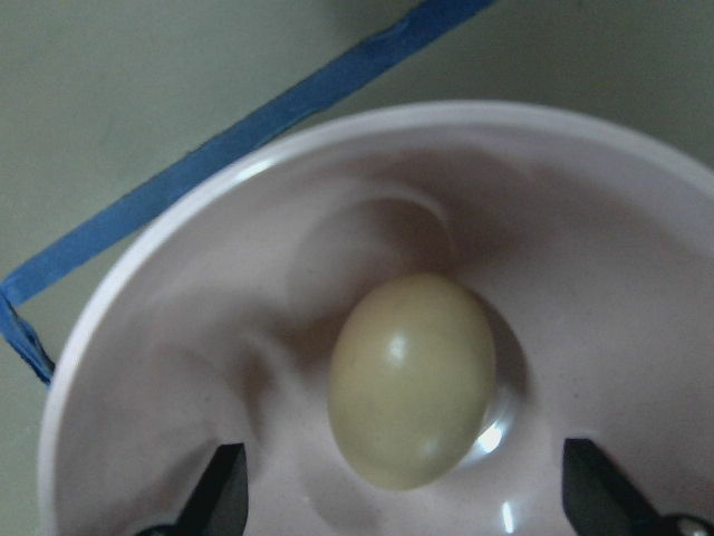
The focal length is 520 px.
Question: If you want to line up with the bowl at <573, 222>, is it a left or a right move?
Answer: right

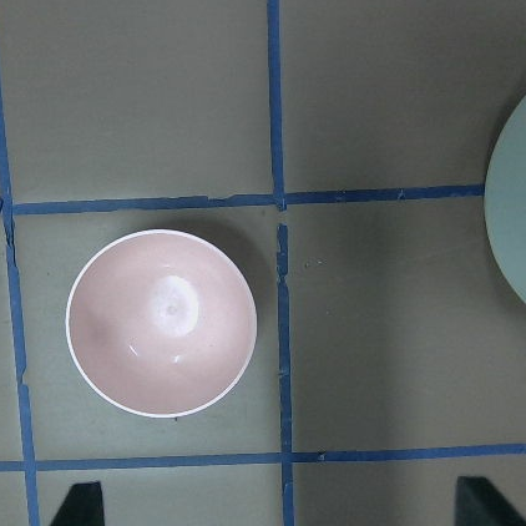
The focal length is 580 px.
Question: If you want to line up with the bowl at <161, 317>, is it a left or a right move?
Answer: left

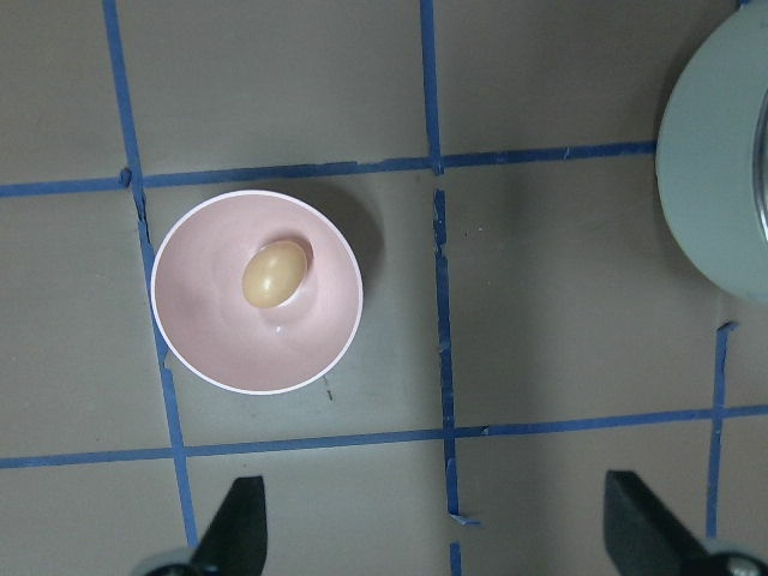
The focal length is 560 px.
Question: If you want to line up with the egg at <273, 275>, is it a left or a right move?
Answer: left

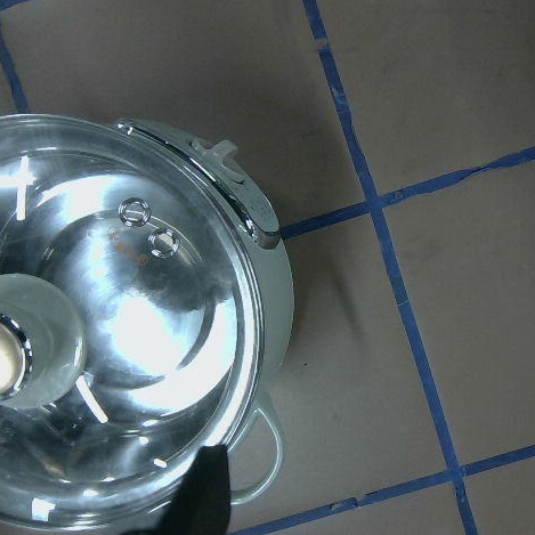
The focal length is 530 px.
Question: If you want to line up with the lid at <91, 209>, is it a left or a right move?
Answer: left

